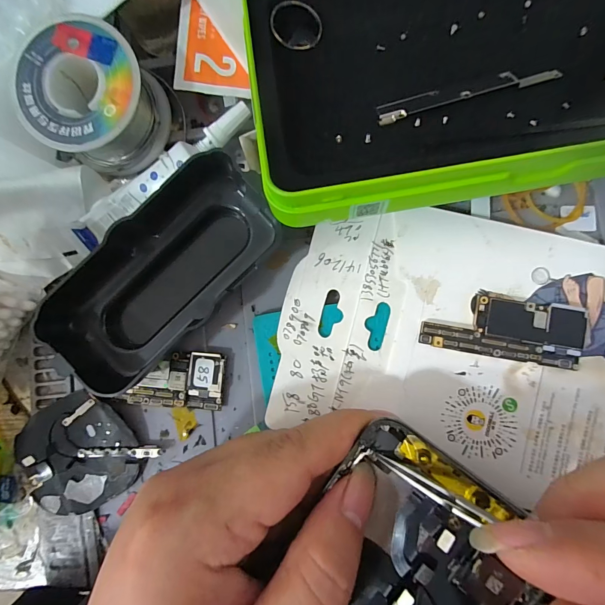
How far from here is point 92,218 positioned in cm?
16.4

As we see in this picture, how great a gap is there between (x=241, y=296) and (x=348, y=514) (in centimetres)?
10.1

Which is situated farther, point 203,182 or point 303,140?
point 203,182

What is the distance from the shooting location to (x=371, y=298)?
0.504 ft

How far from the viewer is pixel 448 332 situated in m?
0.146

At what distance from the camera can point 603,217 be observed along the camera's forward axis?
15.5cm

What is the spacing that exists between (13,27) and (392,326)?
7.94 inches

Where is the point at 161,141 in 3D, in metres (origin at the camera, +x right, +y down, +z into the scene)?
(-0.069, -0.079, 0.164)

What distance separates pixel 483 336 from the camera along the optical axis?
0.477 ft

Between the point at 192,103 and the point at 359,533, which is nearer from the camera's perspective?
the point at 359,533

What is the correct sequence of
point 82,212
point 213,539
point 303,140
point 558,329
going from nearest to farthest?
1. point 213,539
2. point 303,140
3. point 558,329
4. point 82,212

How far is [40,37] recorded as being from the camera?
137 millimetres

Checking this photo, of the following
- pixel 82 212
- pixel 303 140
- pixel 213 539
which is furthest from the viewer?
pixel 82 212

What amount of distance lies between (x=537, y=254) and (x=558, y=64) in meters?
0.072

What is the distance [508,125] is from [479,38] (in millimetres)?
42

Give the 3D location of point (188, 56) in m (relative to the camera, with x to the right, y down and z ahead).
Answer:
(-0.053, -0.114, 0.155)

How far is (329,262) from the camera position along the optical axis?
15.6cm

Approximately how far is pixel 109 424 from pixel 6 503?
0.073 metres

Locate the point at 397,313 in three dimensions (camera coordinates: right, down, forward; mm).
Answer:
(43, 5, 152)

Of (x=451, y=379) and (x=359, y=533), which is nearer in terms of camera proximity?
(x=359, y=533)

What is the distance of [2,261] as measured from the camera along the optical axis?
6.10 inches

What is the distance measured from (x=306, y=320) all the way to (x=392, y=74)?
106 mm

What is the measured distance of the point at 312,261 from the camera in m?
0.155
